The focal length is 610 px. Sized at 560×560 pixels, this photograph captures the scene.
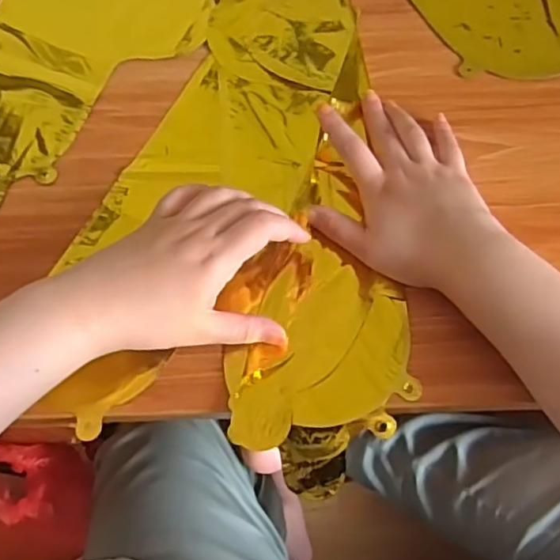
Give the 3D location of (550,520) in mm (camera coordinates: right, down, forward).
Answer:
(240, 212, 530)

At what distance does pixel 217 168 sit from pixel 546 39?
0.299m

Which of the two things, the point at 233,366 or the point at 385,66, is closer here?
the point at 233,366

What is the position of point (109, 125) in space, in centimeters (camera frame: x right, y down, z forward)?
(-13.4, -12.4, 49.8)

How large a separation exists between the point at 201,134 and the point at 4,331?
0.214m

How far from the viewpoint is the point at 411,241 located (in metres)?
0.396

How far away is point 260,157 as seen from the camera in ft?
1.558

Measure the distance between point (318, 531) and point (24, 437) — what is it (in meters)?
0.549

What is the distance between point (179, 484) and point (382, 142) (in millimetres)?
374

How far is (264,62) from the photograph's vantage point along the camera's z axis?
1.670ft

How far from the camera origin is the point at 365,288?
424 millimetres

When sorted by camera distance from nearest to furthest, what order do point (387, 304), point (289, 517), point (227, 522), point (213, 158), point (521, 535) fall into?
point (387, 304) → point (213, 158) → point (521, 535) → point (227, 522) → point (289, 517)

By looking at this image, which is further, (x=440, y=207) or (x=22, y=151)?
(x=22, y=151)

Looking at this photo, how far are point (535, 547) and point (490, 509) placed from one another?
0.157ft

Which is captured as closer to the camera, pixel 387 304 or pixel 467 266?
pixel 467 266

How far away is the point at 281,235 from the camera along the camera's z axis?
1.302 feet

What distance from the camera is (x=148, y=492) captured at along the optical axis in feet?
1.968

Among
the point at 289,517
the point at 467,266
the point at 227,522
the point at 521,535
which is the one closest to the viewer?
the point at 467,266

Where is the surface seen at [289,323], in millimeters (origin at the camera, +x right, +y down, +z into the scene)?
(8, 29, 420)

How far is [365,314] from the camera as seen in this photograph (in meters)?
0.416

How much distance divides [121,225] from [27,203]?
76 millimetres

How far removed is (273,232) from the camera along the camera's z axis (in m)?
0.392

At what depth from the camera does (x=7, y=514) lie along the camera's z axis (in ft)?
2.005
